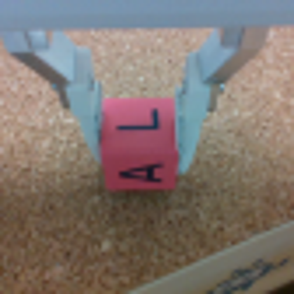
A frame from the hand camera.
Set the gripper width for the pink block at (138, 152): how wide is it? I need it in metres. 0.033 m
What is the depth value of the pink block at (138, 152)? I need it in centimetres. 17.0 cm
